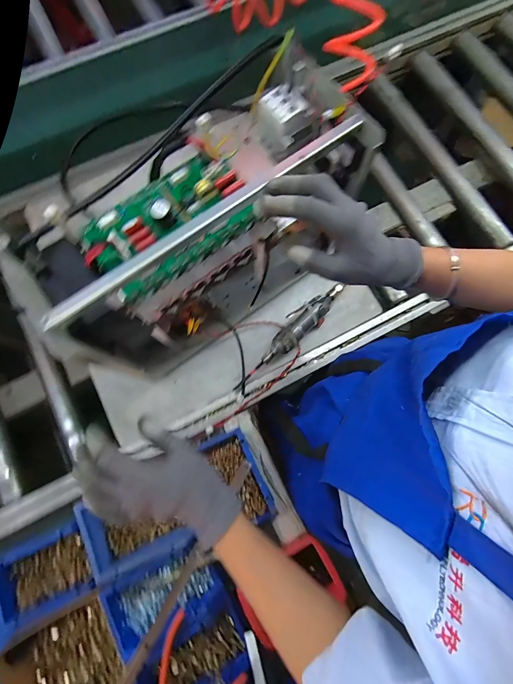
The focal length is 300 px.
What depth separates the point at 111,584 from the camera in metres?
0.460

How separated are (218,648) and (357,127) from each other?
2.552 feet

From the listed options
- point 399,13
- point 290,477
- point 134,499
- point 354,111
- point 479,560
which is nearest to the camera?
point 479,560

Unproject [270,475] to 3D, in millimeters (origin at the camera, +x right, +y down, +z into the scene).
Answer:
(25, 243, 545)

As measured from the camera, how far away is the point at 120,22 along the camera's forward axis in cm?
110.7

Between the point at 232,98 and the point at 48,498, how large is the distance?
97.6 centimetres

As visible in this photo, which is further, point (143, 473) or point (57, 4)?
point (57, 4)

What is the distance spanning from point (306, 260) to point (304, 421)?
280 mm

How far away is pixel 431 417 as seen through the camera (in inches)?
9.74

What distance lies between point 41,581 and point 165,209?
60.7 centimetres

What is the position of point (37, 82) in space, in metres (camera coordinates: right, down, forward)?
(-0.557, -0.659, 0.763)

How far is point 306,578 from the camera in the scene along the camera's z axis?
1.044 ft

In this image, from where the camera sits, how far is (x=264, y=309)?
0.672 metres

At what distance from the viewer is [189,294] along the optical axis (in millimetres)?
476

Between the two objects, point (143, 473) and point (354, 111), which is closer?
point (143, 473)

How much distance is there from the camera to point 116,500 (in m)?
0.296

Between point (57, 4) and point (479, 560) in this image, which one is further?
point (57, 4)

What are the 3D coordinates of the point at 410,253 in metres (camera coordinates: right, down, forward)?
(0.167, -0.096, 0.325)

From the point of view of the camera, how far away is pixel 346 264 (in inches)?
11.97

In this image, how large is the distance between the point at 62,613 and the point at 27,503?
0.209m

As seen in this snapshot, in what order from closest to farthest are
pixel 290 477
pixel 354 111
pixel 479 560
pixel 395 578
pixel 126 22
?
pixel 479 560 → pixel 395 578 → pixel 354 111 → pixel 290 477 → pixel 126 22

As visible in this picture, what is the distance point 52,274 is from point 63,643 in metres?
0.572

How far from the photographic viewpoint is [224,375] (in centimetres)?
61.7
